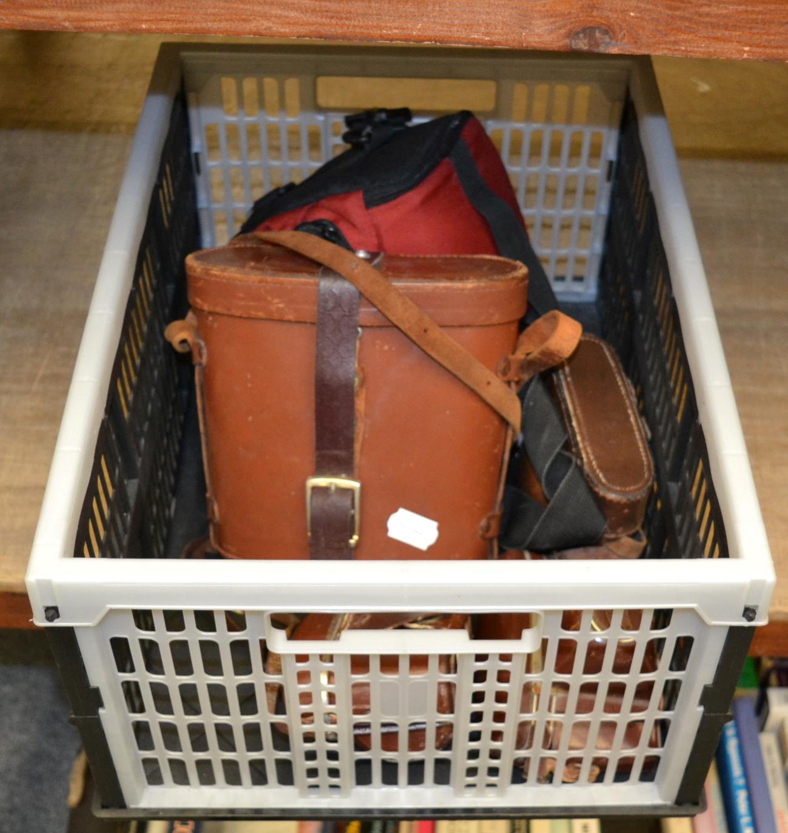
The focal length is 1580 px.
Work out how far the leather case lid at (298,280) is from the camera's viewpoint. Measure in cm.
88.2 cm
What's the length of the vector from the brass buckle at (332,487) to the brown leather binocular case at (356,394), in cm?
5.8 cm
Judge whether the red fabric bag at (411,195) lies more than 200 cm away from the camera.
no
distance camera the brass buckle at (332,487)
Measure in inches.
36.1 in
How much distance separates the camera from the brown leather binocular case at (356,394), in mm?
900 mm
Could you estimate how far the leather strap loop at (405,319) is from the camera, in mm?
875 mm
